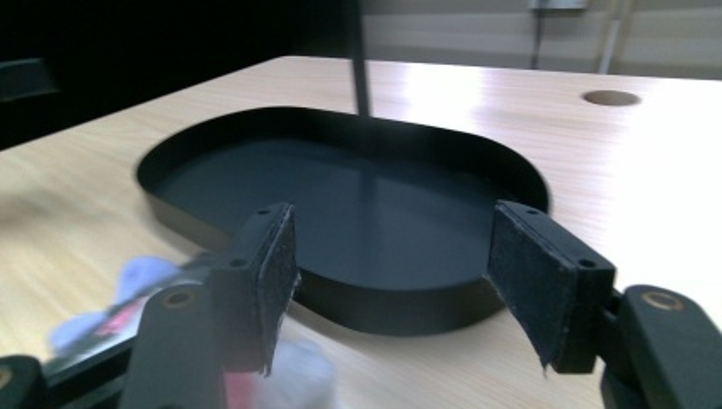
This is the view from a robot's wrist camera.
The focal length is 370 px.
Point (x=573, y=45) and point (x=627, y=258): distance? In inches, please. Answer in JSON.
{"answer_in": 52.5}
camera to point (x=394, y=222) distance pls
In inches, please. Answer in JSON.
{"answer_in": 8.9}
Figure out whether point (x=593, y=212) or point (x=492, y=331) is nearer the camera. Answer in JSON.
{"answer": "point (x=492, y=331)"}
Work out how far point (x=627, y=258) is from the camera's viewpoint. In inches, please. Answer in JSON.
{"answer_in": 7.4}
